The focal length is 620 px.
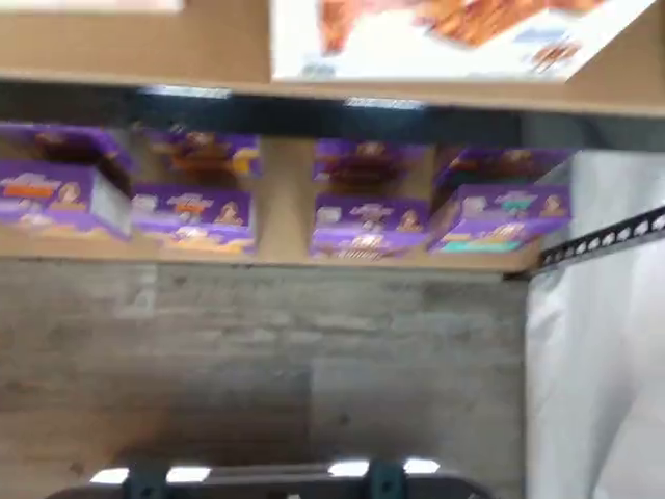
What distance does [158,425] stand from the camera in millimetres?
958

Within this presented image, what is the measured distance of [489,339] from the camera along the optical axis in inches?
40.10

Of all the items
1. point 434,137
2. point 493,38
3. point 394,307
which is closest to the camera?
point 493,38

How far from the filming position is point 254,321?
0.990 metres

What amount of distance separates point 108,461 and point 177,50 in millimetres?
813

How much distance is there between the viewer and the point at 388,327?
3.303 ft

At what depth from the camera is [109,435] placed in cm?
95.1

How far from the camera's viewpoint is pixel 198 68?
289 millimetres

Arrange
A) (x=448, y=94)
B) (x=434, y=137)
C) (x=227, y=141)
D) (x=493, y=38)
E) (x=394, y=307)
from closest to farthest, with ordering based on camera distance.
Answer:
(x=493, y=38), (x=448, y=94), (x=434, y=137), (x=227, y=141), (x=394, y=307)

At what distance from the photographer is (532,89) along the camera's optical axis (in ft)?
0.986

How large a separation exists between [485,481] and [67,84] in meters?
0.881

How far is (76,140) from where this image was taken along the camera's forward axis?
2.556 feet

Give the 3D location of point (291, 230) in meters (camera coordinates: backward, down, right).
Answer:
(-0.939, -0.046, -0.075)

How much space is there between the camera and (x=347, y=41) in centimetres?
25.3

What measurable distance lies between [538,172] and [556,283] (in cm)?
18.0

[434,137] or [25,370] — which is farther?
[25,370]

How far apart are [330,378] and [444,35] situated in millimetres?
790

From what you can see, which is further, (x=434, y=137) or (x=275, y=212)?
(x=275, y=212)

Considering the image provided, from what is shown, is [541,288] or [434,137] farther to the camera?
[541,288]

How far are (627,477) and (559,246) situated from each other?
342 millimetres

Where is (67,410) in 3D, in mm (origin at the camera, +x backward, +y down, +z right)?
(-951, 224, -413)

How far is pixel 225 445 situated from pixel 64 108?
73.2 centimetres

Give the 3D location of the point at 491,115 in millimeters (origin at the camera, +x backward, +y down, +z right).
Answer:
(-321, -74, 77)
